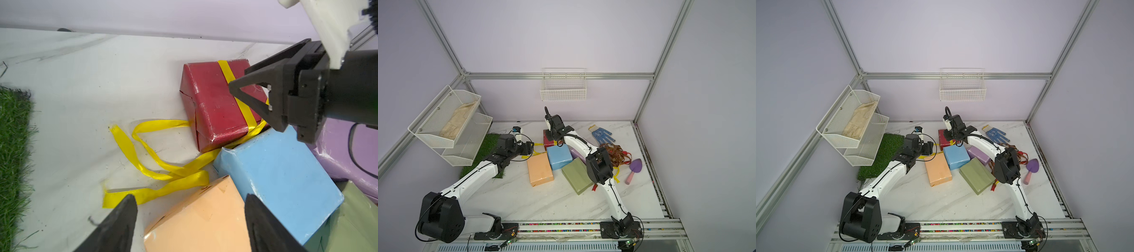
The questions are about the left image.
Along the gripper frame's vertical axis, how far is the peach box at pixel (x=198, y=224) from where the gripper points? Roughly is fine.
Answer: Down: 11 cm.
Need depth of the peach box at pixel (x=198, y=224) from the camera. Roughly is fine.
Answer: Roughly 19 cm.
